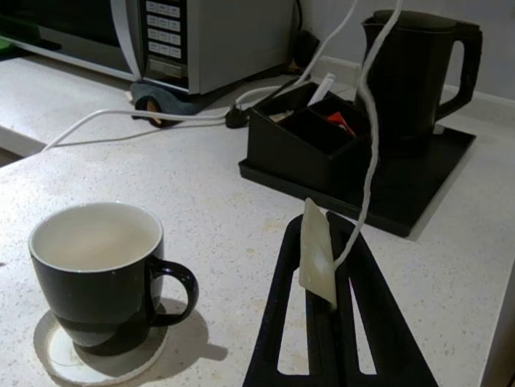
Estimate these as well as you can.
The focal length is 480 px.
### in the photo, does the cup have to go down or up to get to the round coaster at <65, 356>?
down

### With the gripper fingers opening to 7 in, is the cup narrow enough to fit between them? Answer yes or no.
yes

### Which way does the kettle need to move relative to the camera to reach the round coaster at <65, 356>, farther or closer?
closer

### Someone wants to drag the cup to the black tray at <432, 158>. Do they drag it right or left in the picture?
right

### Identify the direction, left or right, in which the kettle must move to be horizontally centred in the picture.
left

### Going by the photo, to move the round coaster at <65, 356> to where the kettle is, would you go right or left?
right

### With respect to the camera, is the cup moved farther or closer when it's brought to the black tray at <432, 158>?
farther

